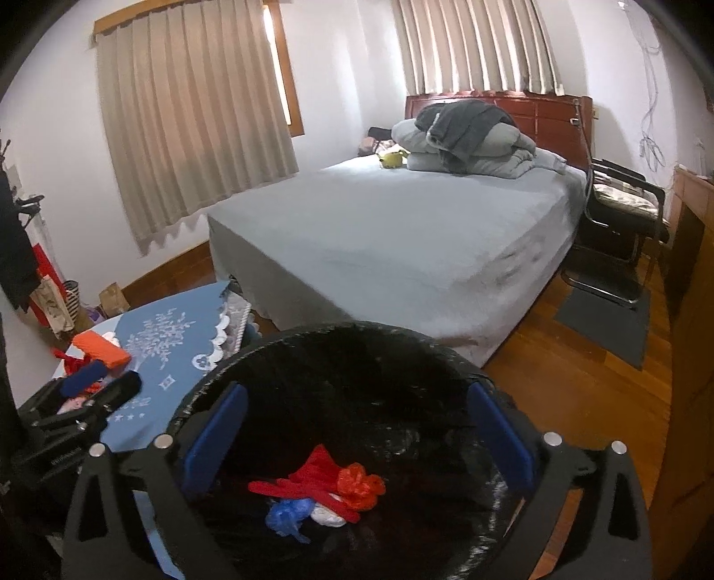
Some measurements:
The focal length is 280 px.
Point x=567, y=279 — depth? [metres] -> Somewhere near 1.117 metres.
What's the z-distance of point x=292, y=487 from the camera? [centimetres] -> About 30.1 centimetres.
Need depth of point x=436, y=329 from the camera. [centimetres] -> 46.5 centimetres.
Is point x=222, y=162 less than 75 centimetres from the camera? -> no
